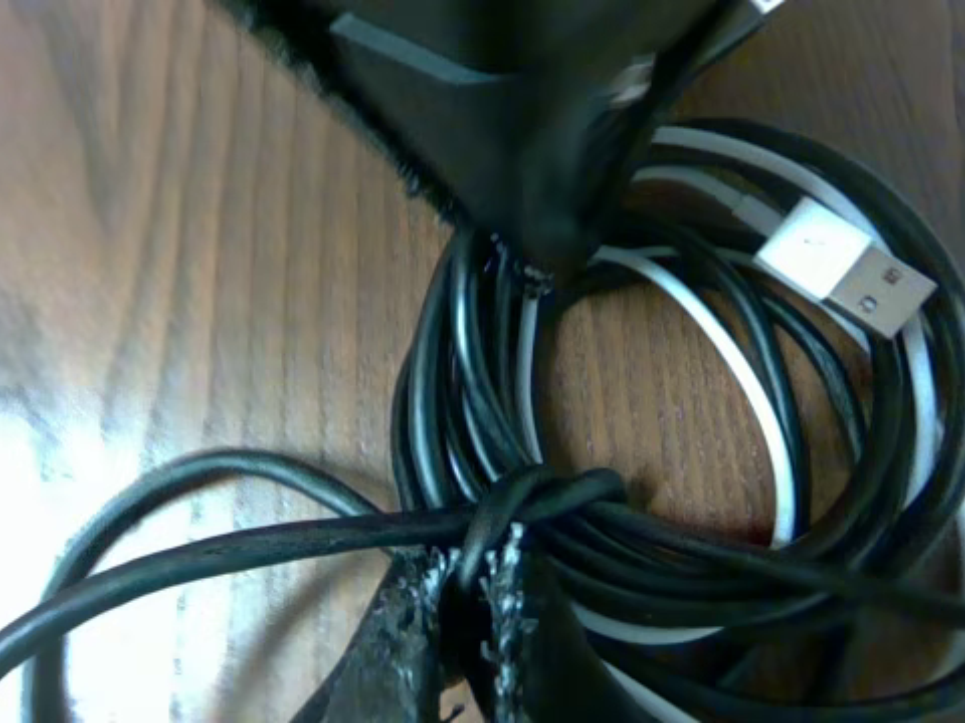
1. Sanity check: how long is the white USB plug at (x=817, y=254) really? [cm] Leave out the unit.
2.5
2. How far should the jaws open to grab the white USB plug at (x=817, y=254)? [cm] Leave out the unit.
1.3
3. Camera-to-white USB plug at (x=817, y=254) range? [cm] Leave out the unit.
10.9
